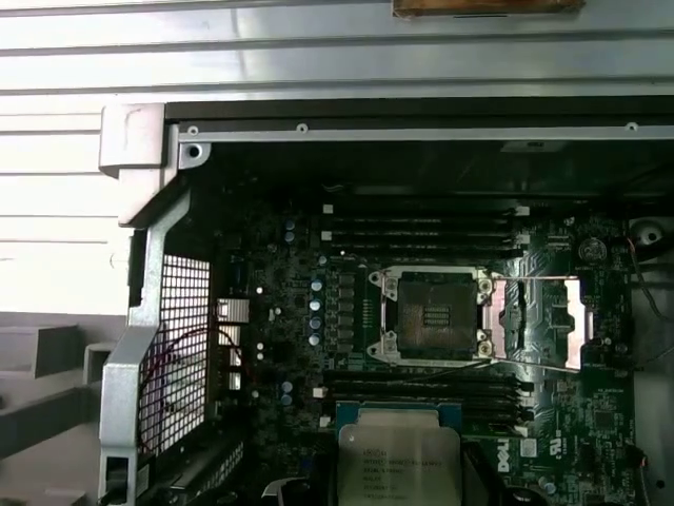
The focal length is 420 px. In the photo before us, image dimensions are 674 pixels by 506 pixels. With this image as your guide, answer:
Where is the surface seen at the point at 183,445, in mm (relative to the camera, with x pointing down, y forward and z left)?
(110, 246, 90)

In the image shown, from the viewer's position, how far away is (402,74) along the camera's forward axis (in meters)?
0.345

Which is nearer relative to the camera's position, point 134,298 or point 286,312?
point 134,298

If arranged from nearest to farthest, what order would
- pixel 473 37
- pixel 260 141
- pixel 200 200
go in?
1. pixel 260 141
2. pixel 200 200
3. pixel 473 37

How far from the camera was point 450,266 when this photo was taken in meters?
0.314

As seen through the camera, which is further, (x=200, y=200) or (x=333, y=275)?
(x=333, y=275)

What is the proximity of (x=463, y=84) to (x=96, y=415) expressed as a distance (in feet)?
1.309

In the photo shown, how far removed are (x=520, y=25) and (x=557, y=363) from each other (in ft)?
0.893

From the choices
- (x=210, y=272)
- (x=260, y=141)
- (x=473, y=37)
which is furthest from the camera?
(x=473, y=37)

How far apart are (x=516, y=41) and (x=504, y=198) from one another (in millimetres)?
142

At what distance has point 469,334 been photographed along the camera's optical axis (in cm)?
30.9

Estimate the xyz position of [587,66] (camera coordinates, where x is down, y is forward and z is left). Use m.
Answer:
(-0.157, 0.337, -0.205)

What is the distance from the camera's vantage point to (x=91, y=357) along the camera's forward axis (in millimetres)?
322

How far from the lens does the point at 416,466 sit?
0.439 feet

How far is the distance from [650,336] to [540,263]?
0.097m

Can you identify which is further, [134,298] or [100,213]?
[100,213]

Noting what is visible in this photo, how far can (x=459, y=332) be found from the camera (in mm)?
310

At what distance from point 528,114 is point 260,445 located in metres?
0.284

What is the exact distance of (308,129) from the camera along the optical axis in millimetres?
183

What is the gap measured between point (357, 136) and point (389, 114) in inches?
0.64

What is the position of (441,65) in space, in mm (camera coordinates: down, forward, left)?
(-160, 344, -88)

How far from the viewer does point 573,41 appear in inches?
13.32

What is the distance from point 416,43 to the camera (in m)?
0.346
